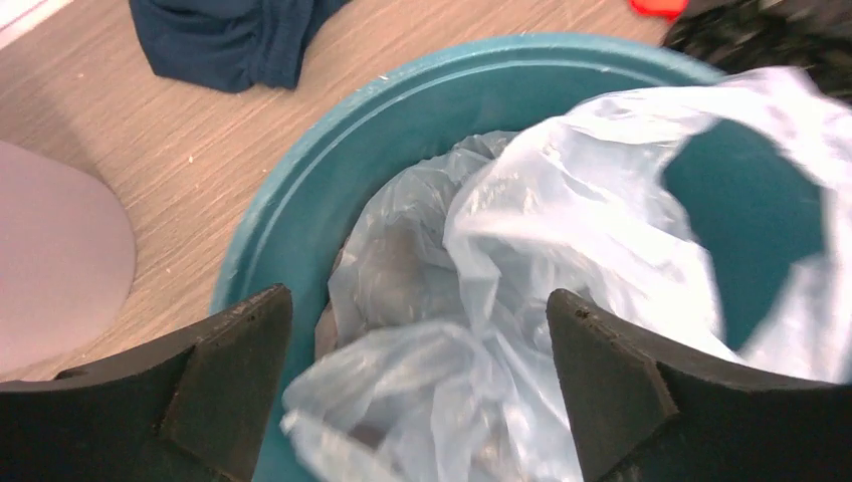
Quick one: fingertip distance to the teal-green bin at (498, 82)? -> 90 millimeters
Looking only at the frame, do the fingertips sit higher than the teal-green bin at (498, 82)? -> no
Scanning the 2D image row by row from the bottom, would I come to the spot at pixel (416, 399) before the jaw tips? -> yes
